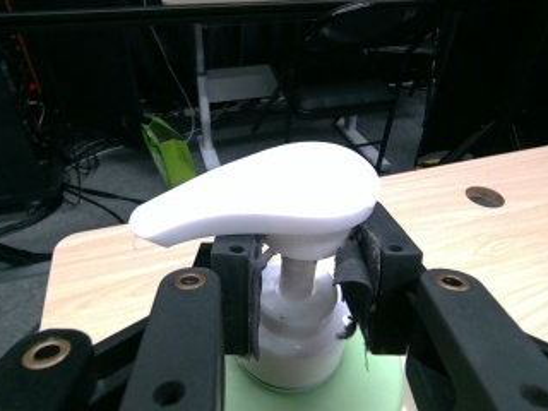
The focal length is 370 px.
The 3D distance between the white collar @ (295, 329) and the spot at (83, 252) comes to 0.369 meters.
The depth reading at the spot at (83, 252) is 0.414 meters.
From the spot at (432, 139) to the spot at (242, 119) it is 1.025 meters.
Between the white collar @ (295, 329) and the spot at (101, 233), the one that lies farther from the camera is the spot at (101, 233).
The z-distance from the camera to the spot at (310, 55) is 1.144 meters.
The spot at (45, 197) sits 1.407 meters from the camera.
